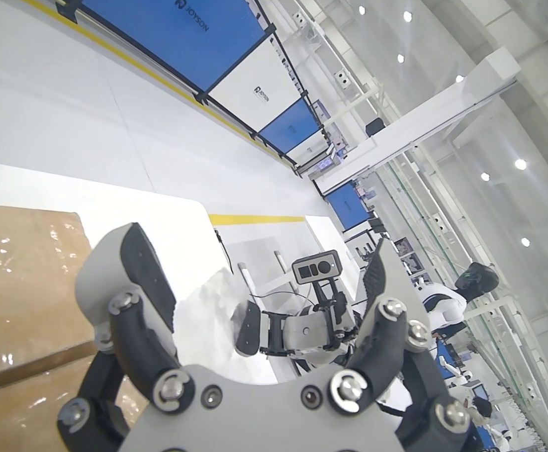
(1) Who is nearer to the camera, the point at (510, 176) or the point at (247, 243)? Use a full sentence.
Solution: Between the point at (510, 176) and the point at (247, 243), the lens is nearest to the point at (247, 243).
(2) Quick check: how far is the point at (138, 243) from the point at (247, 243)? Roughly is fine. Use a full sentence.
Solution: The direct distance between the point at (138, 243) and the point at (247, 243) works out to 2.1 m.
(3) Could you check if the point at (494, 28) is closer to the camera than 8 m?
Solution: yep
